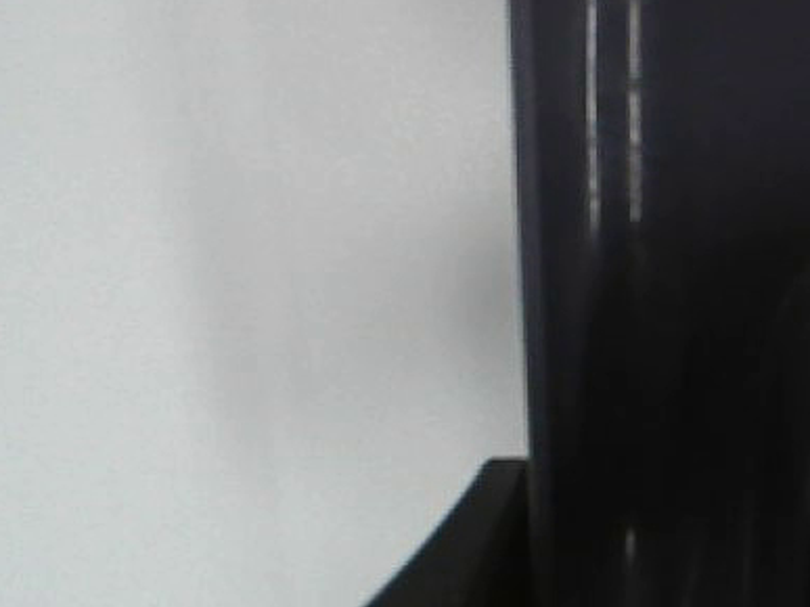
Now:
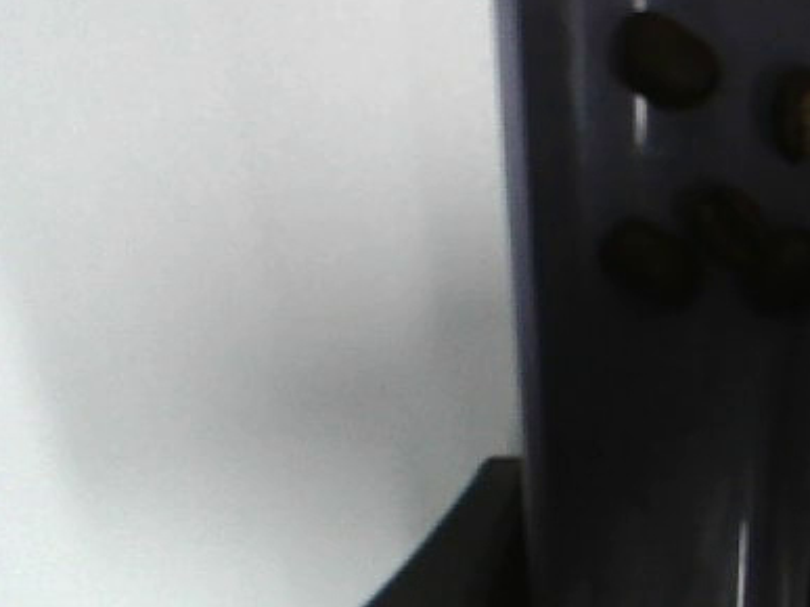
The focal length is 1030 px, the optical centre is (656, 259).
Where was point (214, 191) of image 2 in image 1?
[380, 258]
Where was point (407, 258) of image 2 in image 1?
[503, 303]
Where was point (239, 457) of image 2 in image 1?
[372, 447]
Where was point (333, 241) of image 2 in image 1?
[455, 292]
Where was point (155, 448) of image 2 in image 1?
[314, 441]
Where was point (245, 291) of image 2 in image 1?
[392, 327]
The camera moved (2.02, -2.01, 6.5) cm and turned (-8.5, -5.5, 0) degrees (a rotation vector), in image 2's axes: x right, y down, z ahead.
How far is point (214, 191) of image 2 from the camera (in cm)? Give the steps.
Same point in image 1: (380, 258)
Lens distortion: small
Corrected for the turn = (380, 258) rotated by (8.5, 5.5, 0) degrees = (481, 106)
Disparity in x = 481 - 214 = 267 px
Pixels from centre = 481 - 656 = -175 px
Depth = (focal length · move right - pixels from centre · move ahead) / disparity = (1030 · 2.02 - (-175) · 6.5) / 267 = (2080.6 - (-1137.5)) / 267 = 3218.1 / 267 = 12.1 cm
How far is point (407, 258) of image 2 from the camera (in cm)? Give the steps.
Same point in image 1: (503, 303)
Lens distortion: small
Corrected for the turn = (503, 303) rotated by (8.5, 5.5, 0) degrees = (603, 150)
Disparity in x = 603 - 407 = 196 px
Pixels from centre = 603 - 656 = -53 px
Depth = (focal length · move right - pixels from centre · move ahead) / disparity = (1030 · 2.02 - (-53) · 6.5) / 196 = (2080.6 - (-344.5)) / 196 = 2425.1 / 196 = 12.4 cm
